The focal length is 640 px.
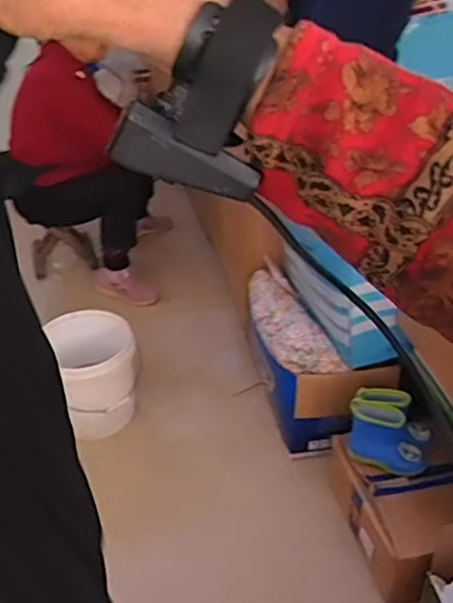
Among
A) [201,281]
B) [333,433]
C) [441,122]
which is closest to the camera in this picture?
[441,122]

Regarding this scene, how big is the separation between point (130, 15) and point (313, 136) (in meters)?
0.088

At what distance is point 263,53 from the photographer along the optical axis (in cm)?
25.3

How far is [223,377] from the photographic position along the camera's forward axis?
2146 mm

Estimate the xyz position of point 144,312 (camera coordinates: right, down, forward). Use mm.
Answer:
(-269, 37, 2092)

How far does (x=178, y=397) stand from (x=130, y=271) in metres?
0.545

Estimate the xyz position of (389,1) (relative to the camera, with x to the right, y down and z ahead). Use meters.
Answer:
(0.269, -0.498, 1.060)

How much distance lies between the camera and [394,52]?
1.083 metres

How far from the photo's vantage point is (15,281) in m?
0.341

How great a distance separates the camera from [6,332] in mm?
334

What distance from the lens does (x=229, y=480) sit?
1.549m

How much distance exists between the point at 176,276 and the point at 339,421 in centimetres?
79.2

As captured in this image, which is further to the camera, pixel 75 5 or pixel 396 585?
pixel 396 585

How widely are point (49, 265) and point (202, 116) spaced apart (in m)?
2.090

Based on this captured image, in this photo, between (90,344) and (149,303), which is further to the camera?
(149,303)

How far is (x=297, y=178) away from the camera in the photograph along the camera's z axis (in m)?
0.284

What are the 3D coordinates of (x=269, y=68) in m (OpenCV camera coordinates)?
(0.017, -0.093, 0.255)

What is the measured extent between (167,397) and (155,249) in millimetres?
524

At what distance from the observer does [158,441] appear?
1.607m

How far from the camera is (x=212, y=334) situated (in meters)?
2.084

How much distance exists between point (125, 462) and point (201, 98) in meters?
1.395

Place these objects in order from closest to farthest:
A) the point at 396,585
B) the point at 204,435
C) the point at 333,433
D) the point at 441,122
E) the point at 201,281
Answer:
the point at 441,122
the point at 396,585
the point at 333,433
the point at 204,435
the point at 201,281

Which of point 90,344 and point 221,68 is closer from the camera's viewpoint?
point 221,68
